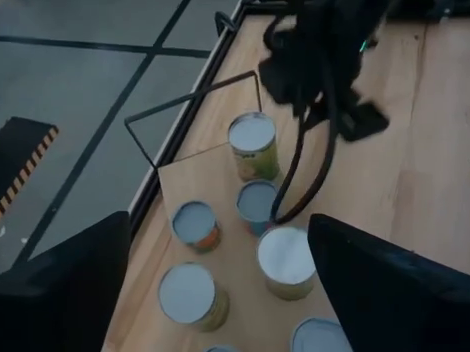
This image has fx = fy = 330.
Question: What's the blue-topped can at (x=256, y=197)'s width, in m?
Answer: 0.047 m

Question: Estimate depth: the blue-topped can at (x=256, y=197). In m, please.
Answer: 0.449 m

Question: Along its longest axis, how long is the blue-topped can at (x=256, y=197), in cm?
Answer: 7.1 cm

